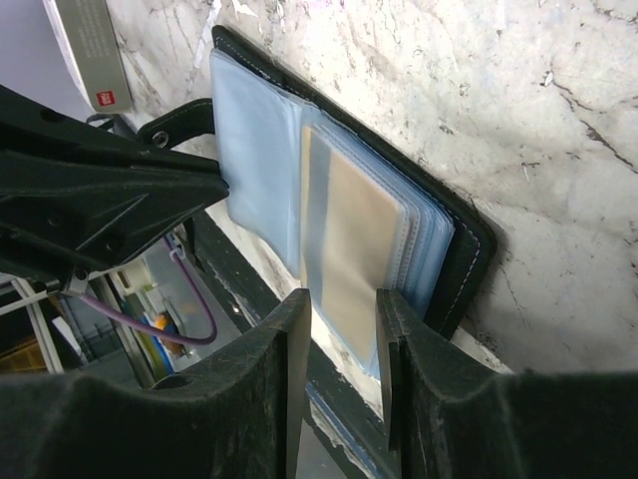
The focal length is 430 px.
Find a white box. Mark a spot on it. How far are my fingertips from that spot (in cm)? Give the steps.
Where the fingertips would meet: at (345, 295), depth: about 14.9 cm
White box: at (81, 24), depth: about 32.7 cm
Forward = object depth - fingertip depth = 32.7 - 14.9 = 17.8 cm
Right of the fingertips: about -21.1 cm
Down from the fingertips: about -18.5 cm
Distance = sqrt(forward^2 + right^2 + down^2) = sqrt(17.8^2 + (-21.1)^2 + (-18.5)^2) = 33.2 cm
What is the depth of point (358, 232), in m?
0.149
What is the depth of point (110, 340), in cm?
218.9
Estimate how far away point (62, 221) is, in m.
0.205
